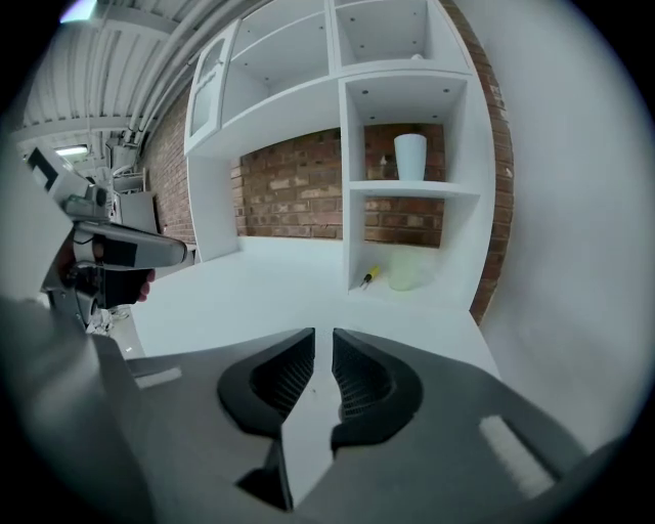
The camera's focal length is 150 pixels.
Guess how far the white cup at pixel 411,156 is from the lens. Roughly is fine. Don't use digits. Twenty-nine centimetres.
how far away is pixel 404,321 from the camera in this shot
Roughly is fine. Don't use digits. Twenty-seven centimetres.
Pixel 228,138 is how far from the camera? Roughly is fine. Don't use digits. Forty-four centimetres.
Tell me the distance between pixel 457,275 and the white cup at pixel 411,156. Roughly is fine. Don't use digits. Thirty centimetres.
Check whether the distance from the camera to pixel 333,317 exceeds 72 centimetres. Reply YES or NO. NO.
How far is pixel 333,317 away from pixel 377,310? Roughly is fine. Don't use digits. Nine centimetres.
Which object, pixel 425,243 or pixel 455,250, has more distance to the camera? Pixel 425,243.
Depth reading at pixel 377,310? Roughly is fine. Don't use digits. Thirty-one centimetres.
